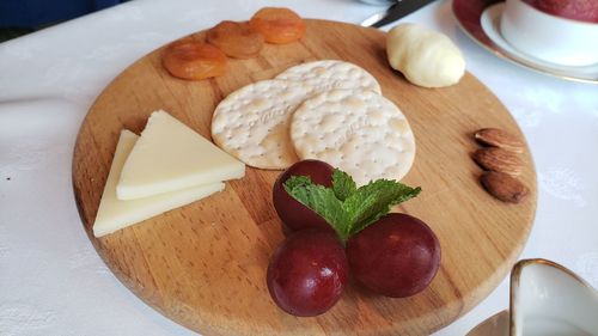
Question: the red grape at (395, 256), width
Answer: approx. 3.5 centimetres

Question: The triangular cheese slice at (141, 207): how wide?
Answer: approx. 4.2 centimetres

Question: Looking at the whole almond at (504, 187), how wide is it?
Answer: approx. 1.3 centimetres

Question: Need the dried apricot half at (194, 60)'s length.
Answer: approx. 3.7 centimetres

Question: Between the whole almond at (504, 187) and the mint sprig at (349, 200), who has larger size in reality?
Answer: the mint sprig

